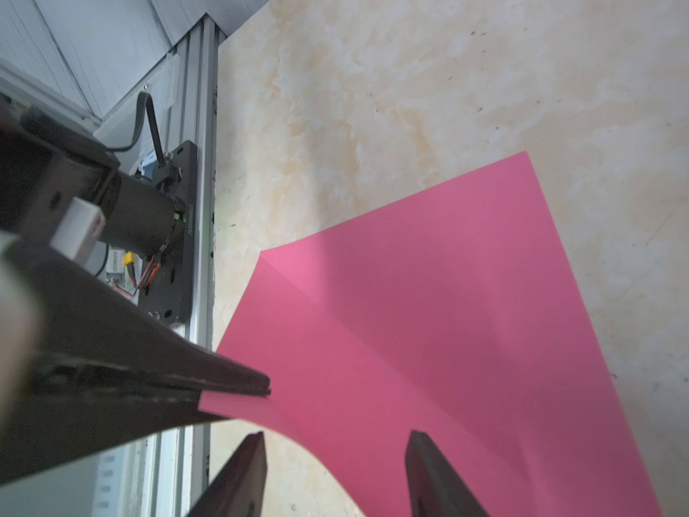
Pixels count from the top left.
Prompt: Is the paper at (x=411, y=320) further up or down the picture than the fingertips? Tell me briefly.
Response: The paper at (x=411, y=320) is further up in the picture.

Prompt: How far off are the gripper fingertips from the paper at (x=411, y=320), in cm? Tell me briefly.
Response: 8.8cm from the fingertips.

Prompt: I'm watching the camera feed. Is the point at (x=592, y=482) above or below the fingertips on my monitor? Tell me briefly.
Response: In the photo, the point at (x=592, y=482) is below the fingertips.

